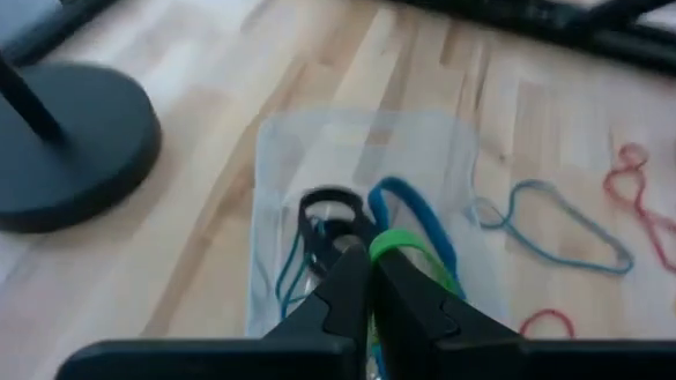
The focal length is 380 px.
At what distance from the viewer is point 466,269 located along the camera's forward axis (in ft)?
0.90

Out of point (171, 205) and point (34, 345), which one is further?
point (171, 205)

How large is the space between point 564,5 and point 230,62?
1.316 feet

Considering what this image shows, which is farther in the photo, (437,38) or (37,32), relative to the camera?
(437,38)

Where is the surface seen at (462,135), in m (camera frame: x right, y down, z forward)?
(0.117, -0.051, 0.351)

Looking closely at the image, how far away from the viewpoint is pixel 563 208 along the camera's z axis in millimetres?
314

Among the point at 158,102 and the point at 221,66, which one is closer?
the point at 158,102

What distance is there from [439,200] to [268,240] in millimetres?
141

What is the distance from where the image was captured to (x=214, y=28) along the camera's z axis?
0.41 m

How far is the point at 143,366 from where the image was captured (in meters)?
0.04

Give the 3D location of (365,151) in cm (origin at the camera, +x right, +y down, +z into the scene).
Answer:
(2.4, -3.3, 32.9)

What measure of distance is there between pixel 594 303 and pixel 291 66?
1.092ft

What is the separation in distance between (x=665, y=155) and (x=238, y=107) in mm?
409

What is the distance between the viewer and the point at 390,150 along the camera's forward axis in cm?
33.2

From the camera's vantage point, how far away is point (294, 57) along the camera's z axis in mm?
390

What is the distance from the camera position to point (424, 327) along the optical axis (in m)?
0.06

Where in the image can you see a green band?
(408, 253)

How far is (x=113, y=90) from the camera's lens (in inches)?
11.97
